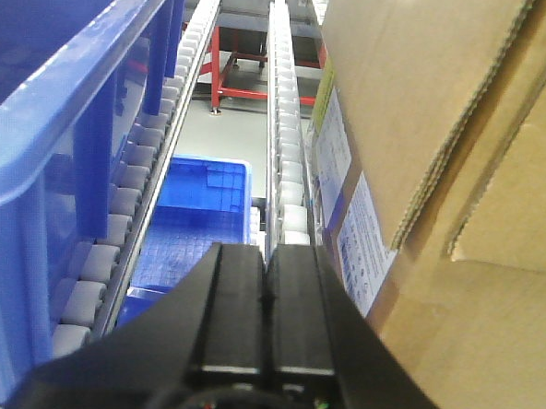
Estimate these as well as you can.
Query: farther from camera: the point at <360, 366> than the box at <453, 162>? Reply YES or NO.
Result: NO.
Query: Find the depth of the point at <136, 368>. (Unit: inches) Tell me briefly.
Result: Approximately 2.5in.
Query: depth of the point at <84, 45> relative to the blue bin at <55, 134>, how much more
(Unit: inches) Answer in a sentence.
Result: The gap is 2.0in.
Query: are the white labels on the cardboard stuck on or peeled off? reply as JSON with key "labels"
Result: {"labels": "stuck on"}
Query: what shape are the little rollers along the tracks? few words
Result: short, rounded cylinders
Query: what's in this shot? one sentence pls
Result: A wrist-camera view along roller tracks, with blue plastic containers on the left and in the middle, brown cardboard on the right, and a dark gripper part at the bottom.
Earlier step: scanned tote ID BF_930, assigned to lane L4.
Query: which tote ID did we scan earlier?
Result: BF_930
